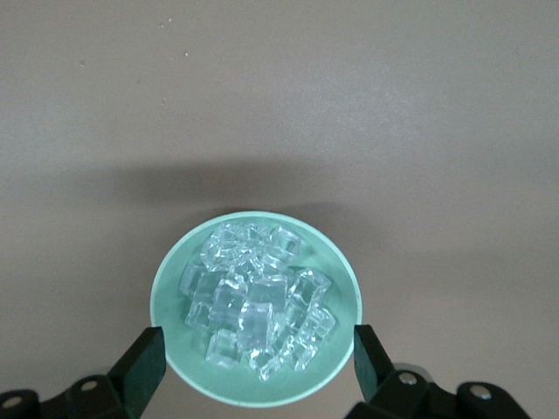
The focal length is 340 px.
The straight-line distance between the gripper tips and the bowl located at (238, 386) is 4.0 in.
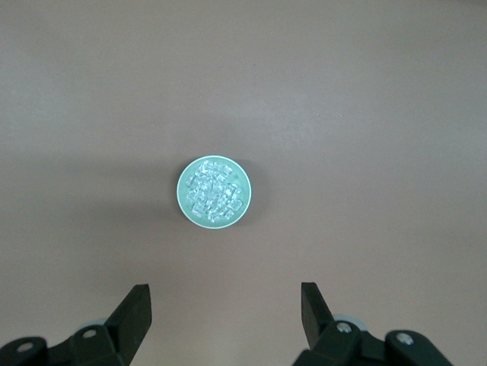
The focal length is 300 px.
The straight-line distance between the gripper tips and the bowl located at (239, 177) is 16.1 in.
